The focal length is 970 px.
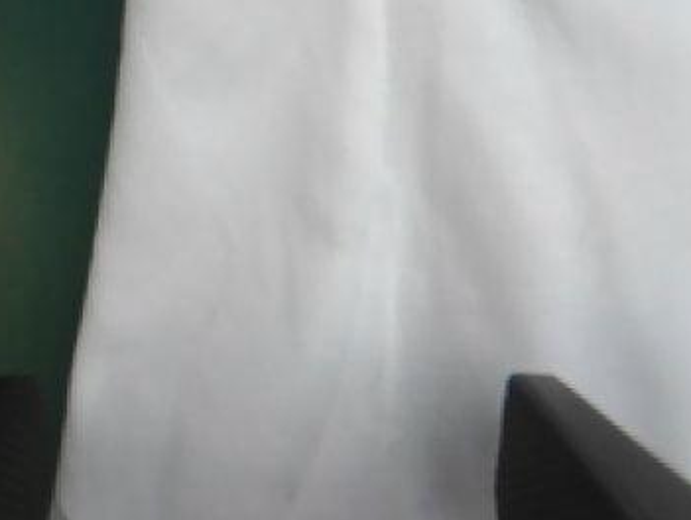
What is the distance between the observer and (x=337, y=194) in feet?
0.48

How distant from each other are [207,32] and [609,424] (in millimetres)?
80

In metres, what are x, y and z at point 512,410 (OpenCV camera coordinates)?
(0.019, 0.017, 0.116)

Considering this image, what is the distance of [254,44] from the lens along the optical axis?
14.5cm

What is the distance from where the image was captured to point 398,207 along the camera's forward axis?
147 millimetres

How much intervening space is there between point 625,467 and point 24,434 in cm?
6.4

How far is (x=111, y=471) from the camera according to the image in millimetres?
148

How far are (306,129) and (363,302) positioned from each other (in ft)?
0.09

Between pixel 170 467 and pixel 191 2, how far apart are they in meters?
0.07

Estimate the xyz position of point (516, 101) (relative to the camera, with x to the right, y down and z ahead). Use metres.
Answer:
(0.025, -0.023, 0.144)

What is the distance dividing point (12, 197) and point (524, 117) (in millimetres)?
79

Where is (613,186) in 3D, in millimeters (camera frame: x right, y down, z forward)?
(39, -11, 146)

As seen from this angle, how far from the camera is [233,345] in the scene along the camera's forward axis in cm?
14.7

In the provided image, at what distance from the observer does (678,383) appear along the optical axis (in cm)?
15.2

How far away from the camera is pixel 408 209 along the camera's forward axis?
0.483 feet

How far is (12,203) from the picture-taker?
0.15 meters

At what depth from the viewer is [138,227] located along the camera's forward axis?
14.6 centimetres

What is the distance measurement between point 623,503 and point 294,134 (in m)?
0.07
